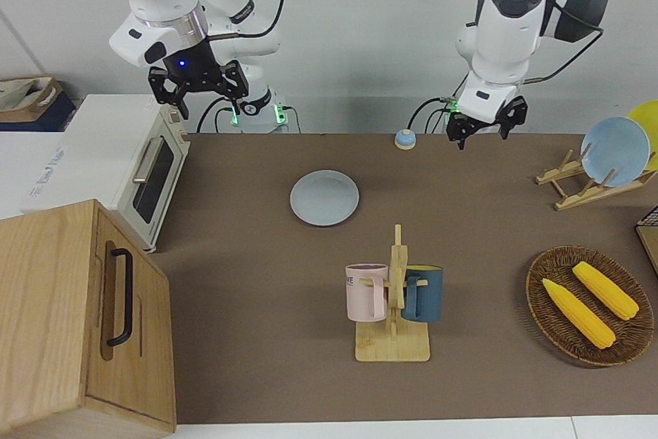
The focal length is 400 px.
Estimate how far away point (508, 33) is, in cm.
54.2
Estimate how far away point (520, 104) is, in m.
0.741
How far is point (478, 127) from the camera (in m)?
0.758
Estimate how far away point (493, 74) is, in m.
0.613
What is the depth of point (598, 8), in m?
0.567
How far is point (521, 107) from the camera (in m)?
0.742
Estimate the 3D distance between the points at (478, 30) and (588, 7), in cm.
15.4
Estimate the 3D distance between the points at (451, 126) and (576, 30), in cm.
25.5
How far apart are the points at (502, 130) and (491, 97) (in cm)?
20.4
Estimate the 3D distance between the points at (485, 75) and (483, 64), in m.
0.018
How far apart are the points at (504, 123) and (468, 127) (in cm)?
6.7
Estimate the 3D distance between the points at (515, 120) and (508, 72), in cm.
19.8
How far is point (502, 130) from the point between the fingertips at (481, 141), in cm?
4.8
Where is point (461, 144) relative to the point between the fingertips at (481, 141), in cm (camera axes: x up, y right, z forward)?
-1.0, -4.7, -2.8
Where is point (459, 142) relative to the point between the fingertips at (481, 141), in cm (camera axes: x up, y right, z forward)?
-0.7, -5.2, -2.6
